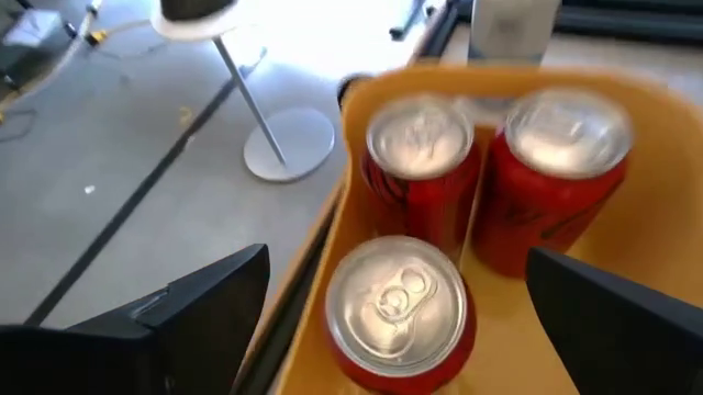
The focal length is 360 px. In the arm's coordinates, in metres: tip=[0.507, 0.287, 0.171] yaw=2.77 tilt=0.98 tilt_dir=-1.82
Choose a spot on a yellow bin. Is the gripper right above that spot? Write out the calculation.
Yellow bin: at (640, 241)
Going straight down, the gripper lands at: (398, 304)
Offset right in the image ≈ 0.131 m
Offset up in the image ≈ 0.046 m
Image right, in the arm's axes = (cos(yaw), sin(yaw)) = (cos(2.77), sin(2.77)) = (-0.932, 0.363)
Image up, in the arm's axes = (-sin(yaw), cos(yaw)) = (-0.363, -0.932)
Move = offset right × image right + offset up × image up = 0.131 × (-0.932, 0.363) + 0.046 × (-0.363, -0.932) = (-0.139, 0.005) m
Target = tip + move = (0.507, 0.287) + (-0.139, 0.005) = (0.368, 0.292) m
Distance to move = √((-0.139)² + 0.005²) = 0.139 m
Lined up (within 0.02 m)? 0.139 ≥ 0.02, so no
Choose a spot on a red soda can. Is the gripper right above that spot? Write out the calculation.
Red soda can: at (421, 160)
Going straight down, the gripper lands at: (398, 304)
Offset right in the image ≈ 0.016 m
Offset up in the image ≈ 0.072 m
Image right, in the arm's axes = (cos(yaw), sin(yaw)) = (cos(2.77), sin(2.77)) = (-0.932, 0.363)
Image up, in the arm's axes = (-sin(yaw), cos(yaw)) = (-0.363, -0.932)
Move = offset right × image right + offset up × image up = 0.016 × (-0.932, 0.363) + 0.072 × (-0.363, -0.932) = (-0.041, -0.061) m
Target = tip + move = (0.507, 0.287) + (-0.041, -0.061) = (0.466, 0.226) m
Distance to move = √((-0.041)² + (-0.061)²) = 0.073 m
Lined up (within 0.02 m)? 0.073 ≥ 0.02, so no
